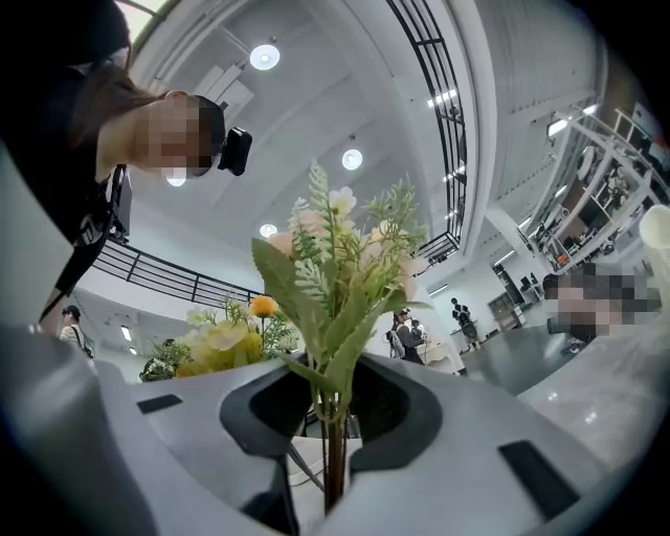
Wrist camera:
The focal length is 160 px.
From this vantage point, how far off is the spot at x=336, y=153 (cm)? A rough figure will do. 385cm.
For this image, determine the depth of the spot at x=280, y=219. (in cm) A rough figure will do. 505cm.
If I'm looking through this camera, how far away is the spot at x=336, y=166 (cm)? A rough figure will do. 419cm.
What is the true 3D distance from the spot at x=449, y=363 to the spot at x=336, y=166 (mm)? 5456mm.
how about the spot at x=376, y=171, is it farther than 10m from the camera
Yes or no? No.
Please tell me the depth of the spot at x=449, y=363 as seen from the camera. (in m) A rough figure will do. 2.08m.
